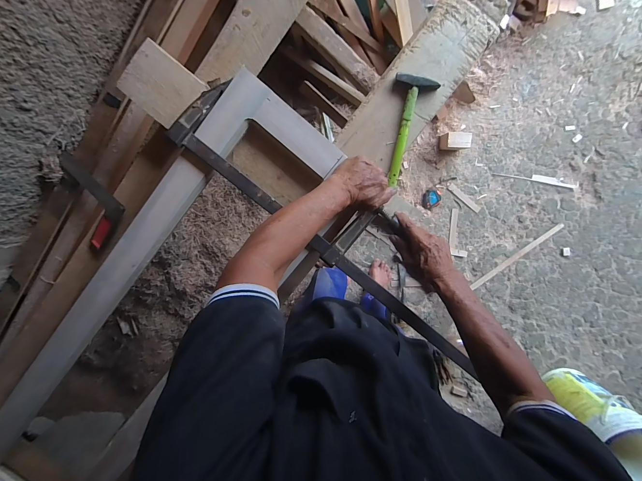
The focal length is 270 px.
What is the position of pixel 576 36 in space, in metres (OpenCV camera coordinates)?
(1.053, -0.840, 1.133)

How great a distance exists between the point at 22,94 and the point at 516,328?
188.2 cm

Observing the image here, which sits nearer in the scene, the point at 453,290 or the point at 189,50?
the point at 453,290

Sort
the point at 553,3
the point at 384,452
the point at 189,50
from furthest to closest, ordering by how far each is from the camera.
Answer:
the point at 553,3, the point at 189,50, the point at 384,452

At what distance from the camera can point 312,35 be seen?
0.673 metres

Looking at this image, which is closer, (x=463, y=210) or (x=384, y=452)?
(x=384, y=452)

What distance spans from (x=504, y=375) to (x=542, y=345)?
1.224 meters

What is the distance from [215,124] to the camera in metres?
0.518

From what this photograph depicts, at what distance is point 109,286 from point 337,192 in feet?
1.694

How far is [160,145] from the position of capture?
60.6cm

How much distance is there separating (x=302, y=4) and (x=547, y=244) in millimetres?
1360

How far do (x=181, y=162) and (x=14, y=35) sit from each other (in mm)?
390

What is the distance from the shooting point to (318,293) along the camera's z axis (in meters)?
0.757

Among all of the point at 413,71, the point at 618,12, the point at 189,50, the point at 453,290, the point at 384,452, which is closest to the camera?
the point at 384,452

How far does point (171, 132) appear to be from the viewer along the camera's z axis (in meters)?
0.517

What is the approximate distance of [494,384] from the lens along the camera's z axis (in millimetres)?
439

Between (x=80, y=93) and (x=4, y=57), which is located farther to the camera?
(x=80, y=93)

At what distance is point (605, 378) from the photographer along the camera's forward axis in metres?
1.304

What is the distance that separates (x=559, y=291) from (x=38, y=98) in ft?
6.401

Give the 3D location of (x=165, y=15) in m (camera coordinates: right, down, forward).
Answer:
(-0.357, -0.518, 0.632)

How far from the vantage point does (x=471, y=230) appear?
1276mm

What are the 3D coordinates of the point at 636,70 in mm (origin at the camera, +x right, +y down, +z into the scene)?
(1300, -702, 1133)

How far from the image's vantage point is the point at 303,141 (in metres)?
0.521
